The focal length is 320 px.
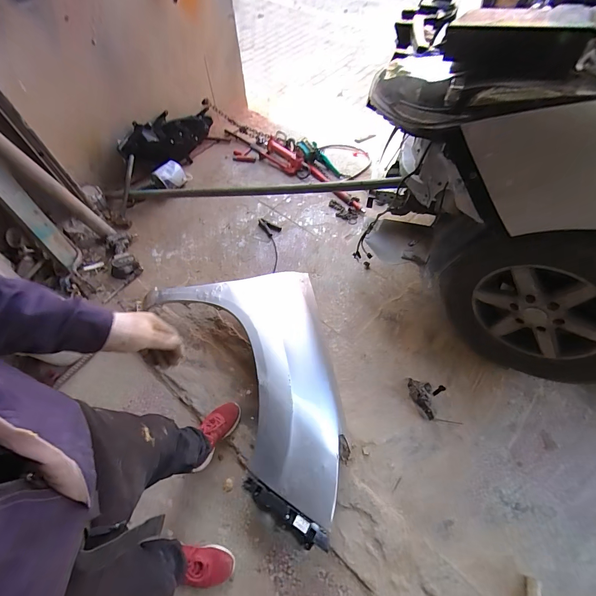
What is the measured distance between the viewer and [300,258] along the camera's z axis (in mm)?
1780

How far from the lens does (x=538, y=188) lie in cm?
81.2

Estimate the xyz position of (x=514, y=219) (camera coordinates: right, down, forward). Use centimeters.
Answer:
(59.6, -21.6, 87.1)

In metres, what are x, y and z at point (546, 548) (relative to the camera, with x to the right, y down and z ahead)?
(0.837, 0.841, 1.067)

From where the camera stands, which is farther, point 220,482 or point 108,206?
point 108,206

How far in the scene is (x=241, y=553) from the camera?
1.095 metres

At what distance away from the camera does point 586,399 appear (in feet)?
4.280

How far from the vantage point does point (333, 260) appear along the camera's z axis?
169.8 cm

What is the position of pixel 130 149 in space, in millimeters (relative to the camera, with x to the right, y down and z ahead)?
(-1046, -924, 1978)

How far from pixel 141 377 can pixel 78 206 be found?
95.7 centimetres

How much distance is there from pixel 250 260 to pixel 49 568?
1.513 meters

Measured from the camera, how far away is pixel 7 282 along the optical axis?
1.417 feet

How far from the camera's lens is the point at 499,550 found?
1062 mm

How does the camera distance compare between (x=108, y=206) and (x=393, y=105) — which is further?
(x=108, y=206)

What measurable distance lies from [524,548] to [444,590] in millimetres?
311

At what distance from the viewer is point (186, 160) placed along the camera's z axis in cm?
214.8

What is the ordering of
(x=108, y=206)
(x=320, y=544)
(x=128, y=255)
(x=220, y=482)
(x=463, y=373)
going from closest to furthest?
(x=320, y=544) < (x=220, y=482) < (x=463, y=373) < (x=128, y=255) < (x=108, y=206)

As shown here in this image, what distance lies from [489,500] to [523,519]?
119 millimetres

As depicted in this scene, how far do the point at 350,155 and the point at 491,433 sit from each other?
6.032 feet

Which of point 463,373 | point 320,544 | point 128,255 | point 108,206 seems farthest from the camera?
point 108,206

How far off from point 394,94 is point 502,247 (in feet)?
1.991

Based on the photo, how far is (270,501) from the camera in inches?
41.47

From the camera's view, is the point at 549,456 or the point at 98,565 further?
the point at 549,456
